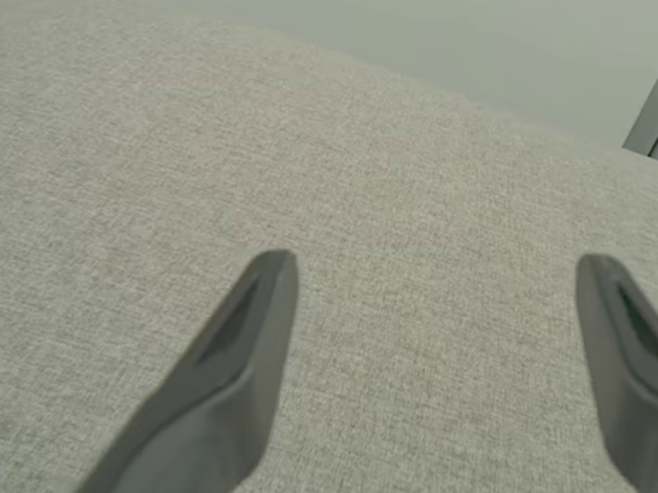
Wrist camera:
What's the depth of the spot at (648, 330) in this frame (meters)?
Around 0.085 meters.

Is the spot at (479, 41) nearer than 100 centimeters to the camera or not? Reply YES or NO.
YES

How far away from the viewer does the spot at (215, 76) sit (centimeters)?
I'd say 39.0 centimeters.

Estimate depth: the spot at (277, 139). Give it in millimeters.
About 343 millimeters.

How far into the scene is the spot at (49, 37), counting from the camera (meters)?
About 0.393 meters from the camera.

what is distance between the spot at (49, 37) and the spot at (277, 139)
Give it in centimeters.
approx 15.0 centimeters

